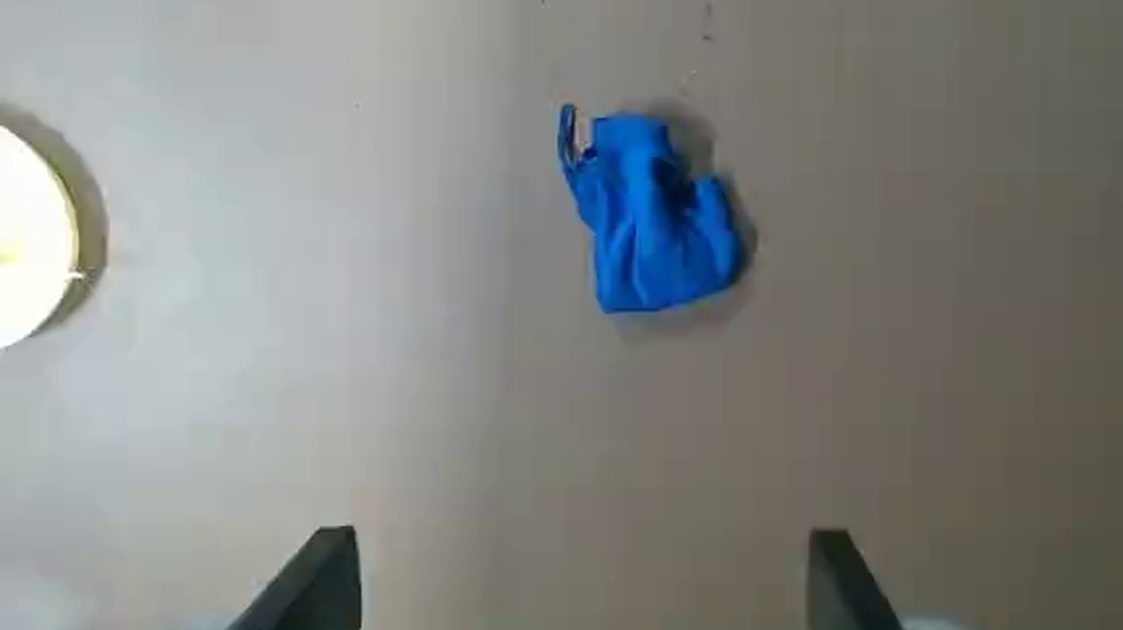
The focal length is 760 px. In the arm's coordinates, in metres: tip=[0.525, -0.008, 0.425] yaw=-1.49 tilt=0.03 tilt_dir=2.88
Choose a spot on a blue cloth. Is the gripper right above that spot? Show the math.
Blue cloth: pixel (664, 236)
Spot straight below the gripper: (627, 265)
Gap right in the image: about 0.027 m
Gap up in the image: about 0.021 m
Image right, in the arm's axes = (cos(yaw), sin(yaw)) = (cos(-1.49), sin(-1.49)) = (0.081, -0.997)
Image up, in the arm's axes = (-sin(yaw), cos(yaw)) = (0.997, 0.081)
Move = gap right * image right + gap up * image up = 0.027 * (0.081, -0.997) + 0.021 * (0.997, 0.081) = (0.023, -0.025) m
New position = tip + move = (0.525, -0.008) + (0.023, -0.025) = (0.548, -0.033) m
Length of the move = sqrt(0.023^2 + (-0.025)^2) = 0.034 m
Lined up (within 0.02 m)? 0.034 >= 0.02, so no
